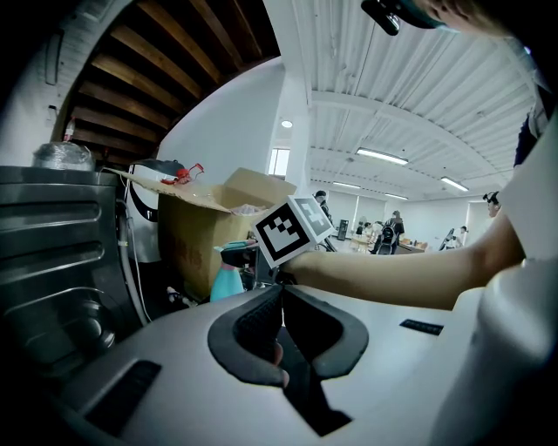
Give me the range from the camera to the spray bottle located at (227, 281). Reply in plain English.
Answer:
9.8 in.
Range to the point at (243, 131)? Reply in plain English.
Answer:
About 42.0 in from the camera.
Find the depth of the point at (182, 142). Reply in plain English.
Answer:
47.1 in, roughly.
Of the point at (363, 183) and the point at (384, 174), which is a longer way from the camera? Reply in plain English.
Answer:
The farther one is the point at (363, 183).
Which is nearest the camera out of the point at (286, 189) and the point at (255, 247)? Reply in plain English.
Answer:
The point at (255, 247) is closer.
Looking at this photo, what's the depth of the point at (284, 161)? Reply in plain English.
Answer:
It's about 136.7 in away.
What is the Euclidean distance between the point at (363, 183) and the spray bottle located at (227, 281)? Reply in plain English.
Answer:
roughly 200.7 in
